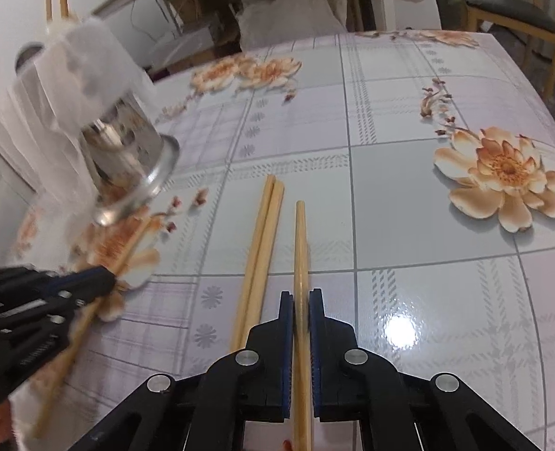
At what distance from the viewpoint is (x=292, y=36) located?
1.123 metres

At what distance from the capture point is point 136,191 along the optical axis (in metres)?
0.236

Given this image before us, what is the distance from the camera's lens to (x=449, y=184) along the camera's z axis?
0.159 meters

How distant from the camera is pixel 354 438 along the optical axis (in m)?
0.102

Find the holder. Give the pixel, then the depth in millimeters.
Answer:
(133, 156), 220 millimeters

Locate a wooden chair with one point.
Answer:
(533, 15)

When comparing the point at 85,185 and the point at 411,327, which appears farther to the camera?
the point at 85,185

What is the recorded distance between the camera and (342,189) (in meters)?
0.182

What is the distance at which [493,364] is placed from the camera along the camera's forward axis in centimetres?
9.7

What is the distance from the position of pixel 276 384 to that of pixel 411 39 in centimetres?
39.1

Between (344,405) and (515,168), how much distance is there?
19.0 centimetres

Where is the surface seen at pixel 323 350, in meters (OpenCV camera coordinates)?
(0.013, 0.037, 0.080)

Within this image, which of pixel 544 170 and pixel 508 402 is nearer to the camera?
pixel 508 402

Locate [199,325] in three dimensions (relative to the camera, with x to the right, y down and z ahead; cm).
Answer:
(-4.7, 5.8, 15.8)

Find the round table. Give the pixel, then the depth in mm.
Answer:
[439,203], 155 mm

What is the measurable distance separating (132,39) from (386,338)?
2.053 metres

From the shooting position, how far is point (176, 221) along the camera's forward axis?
0.213m

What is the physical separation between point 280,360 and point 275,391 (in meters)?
0.012

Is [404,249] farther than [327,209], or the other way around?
[327,209]

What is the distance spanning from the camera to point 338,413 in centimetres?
6.2
